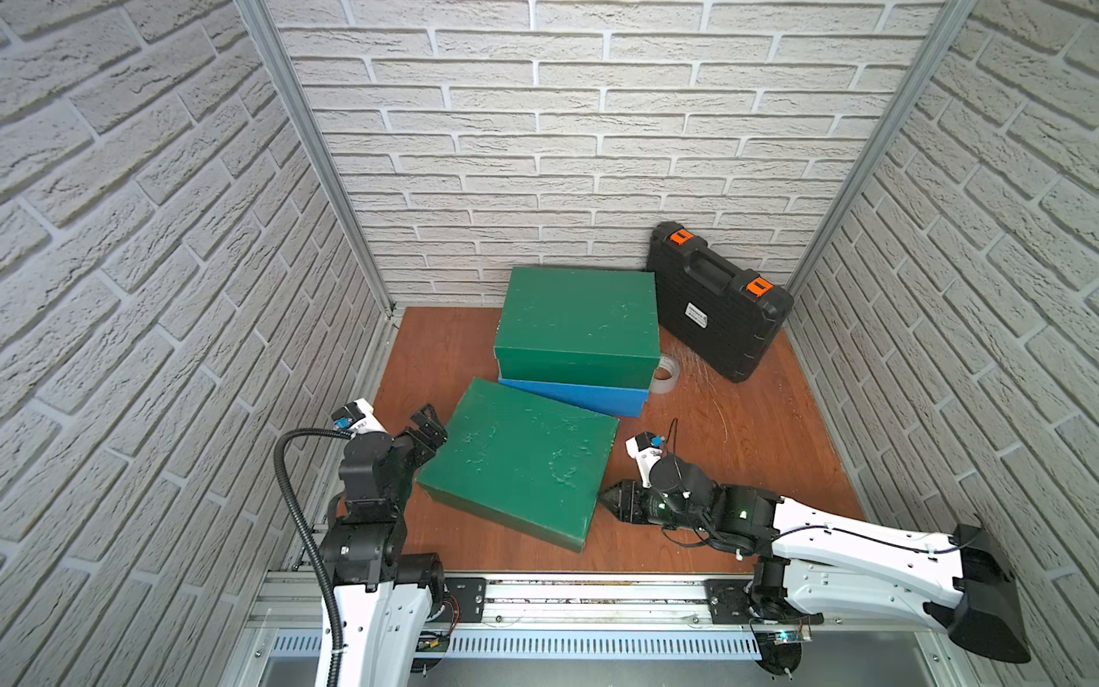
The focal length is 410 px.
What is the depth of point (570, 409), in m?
0.880
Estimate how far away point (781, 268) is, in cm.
116.7
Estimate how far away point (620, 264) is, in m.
1.168
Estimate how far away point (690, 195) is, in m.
1.005
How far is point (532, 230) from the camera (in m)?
1.076
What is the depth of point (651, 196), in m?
1.010
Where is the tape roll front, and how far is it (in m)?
(664, 385), 1.047 m
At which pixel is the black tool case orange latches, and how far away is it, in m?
(707, 303), 0.992 m
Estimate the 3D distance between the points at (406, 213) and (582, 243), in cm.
45.7
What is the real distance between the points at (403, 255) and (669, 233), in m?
0.707
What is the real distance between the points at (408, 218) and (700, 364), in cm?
84.8
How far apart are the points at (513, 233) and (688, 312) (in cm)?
49.8
